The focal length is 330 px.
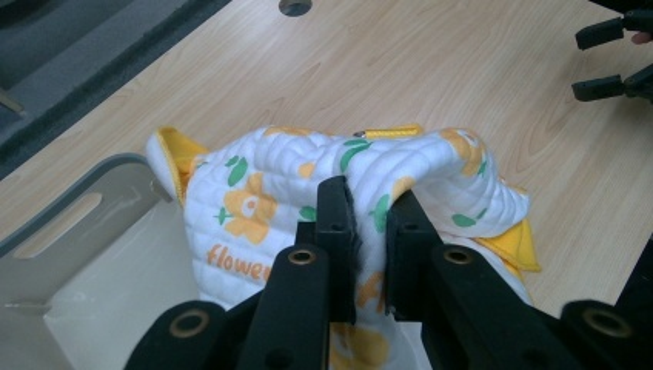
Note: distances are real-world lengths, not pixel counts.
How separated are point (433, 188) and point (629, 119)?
41.3cm

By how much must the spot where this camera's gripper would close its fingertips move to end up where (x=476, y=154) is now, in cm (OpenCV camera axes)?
(4.2, -1.7, 0.3)

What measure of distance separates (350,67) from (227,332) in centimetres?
41.9

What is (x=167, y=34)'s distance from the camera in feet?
4.25

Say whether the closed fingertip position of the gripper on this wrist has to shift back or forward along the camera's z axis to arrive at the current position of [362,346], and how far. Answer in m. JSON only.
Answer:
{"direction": "back", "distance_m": 0.023}

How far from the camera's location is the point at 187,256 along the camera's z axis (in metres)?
0.35

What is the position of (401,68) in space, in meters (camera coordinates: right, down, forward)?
(0.098, -0.149, 0.429)

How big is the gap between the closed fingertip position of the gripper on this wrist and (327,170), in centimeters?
2.0

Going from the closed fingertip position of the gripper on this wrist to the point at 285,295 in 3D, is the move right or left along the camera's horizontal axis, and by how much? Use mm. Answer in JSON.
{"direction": "left", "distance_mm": 18}

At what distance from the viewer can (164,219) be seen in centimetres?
36.3

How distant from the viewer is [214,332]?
0.182ft

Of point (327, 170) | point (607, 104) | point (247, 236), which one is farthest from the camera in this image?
point (607, 104)

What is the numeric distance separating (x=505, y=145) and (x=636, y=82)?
0.405 feet

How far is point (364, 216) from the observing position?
3.64 inches

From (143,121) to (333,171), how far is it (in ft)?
1.27

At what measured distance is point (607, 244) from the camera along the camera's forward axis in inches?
12.87

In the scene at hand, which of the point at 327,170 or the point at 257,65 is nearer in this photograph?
the point at 327,170

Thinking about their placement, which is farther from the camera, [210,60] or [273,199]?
[210,60]

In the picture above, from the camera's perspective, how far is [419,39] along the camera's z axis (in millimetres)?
446

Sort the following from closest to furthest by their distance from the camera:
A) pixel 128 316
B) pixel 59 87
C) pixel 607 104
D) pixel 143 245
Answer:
pixel 128 316, pixel 143 245, pixel 607 104, pixel 59 87

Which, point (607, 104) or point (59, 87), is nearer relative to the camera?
point (607, 104)

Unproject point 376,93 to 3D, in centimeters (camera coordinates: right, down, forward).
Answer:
(6.4, -11.3, 41.6)

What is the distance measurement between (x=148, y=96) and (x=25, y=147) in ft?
3.44

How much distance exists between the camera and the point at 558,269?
32.1 centimetres

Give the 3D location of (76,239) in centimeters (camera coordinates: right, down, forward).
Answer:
(-24.2, 5.4, 32.2)

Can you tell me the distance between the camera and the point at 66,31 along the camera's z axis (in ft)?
4.39

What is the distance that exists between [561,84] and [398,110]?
0.666ft
